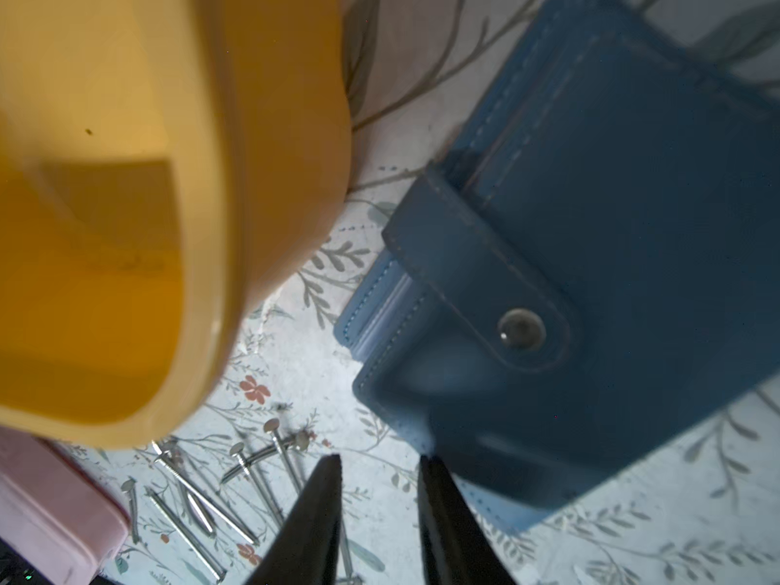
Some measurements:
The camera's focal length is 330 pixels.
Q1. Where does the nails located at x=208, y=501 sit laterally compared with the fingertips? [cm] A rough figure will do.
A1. Close to 10 cm to the left.

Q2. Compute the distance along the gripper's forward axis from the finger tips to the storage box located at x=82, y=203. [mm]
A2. 66 mm more.

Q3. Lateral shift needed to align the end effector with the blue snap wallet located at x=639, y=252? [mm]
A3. Something like 49 mm to the right.

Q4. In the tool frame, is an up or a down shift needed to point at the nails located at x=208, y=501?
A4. Move down.

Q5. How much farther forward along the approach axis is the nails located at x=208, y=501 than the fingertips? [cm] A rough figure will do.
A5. About 5 cm, forward only.

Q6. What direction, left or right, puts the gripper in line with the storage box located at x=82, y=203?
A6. Left!

